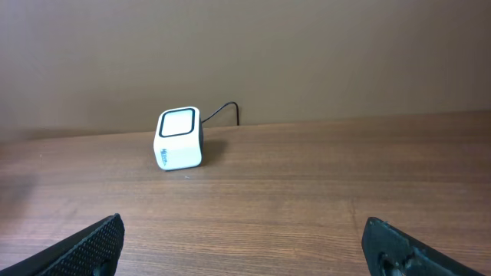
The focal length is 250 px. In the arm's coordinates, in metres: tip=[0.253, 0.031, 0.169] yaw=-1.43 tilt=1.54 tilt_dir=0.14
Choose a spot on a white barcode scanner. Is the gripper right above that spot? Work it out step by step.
White barcode scanner: at (178, 141)
Spot straight below the gripper: below the image
Gap right in the image ≈ -0.143 m
Gap up in the image ≈ 0.352 m
Image right, in the arm's axes = (cos(yaw), sin(yaw)) = (cos(-1.43), sin(-1.43)) = (0.140, -0.990)
Image up, in the arm's axes = (-sin(yaw), cos(yaw)) = (0.990, 0.140)
Move = gap right × image right + gap up × image up = -0.143 × (0.140, -0.990) + 0.352 × (0.990, 0.140) = (0.328, 0.191) m
New position = tip + move = (0.253, 0.031) + (0.328, 0.191) = (0.581, 0.222) m
Length of the move = √(0.328² + 0.191²) = 0.380 m
Lined up (within 0.02 m)? 0.380 ≥ 0.02, so no
